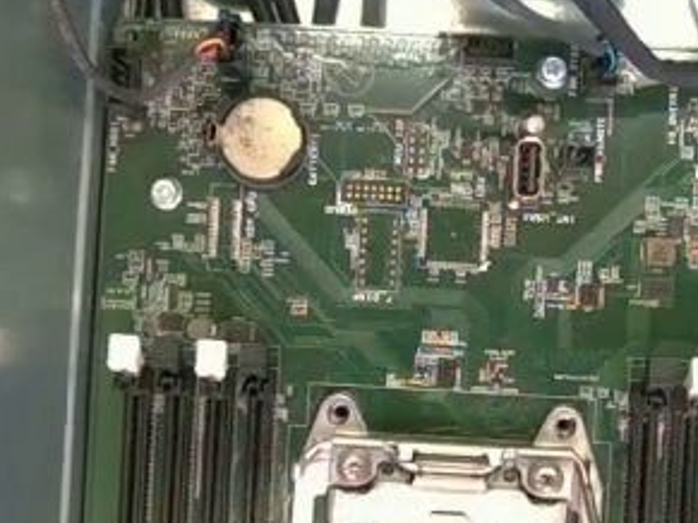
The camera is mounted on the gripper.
What's the as-the-crow-flies distance from the cpu cover at (x=437, y=452) to the surface at (x=133, y=301)?
[a] 0.136 m [b] 0.219 m [c] 0.052 m [d] 0.084 m
[d] 0.084 m
What's the depth to the cpu cover at (x=437, y=452)?
[a] 0.428 m [b] 0.228 m
[b] 0.228 m
What's the range from the camera to the surface at (x=133, y=301)?
[a] 0.480 m [b] 0.241 m
[b] 0.241 m
Give me the range from the camera to the surface at (x=629, y=51).
[a] 0.462 m [b] 0.212 m
[b] 0.212 m
From the camera, how far is the surface at (x=97, y=332)?
[a] 0.598 m [b] 0.241 m [c] 0.153 m [d] 0.380 m
[b] 0.241 m
